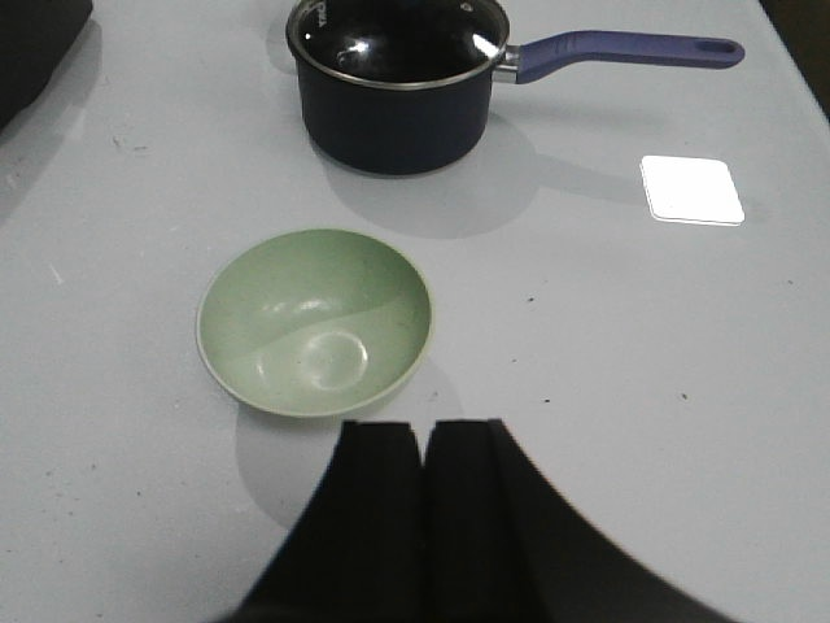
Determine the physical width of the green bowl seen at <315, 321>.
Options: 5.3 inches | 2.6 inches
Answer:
5.3 inches
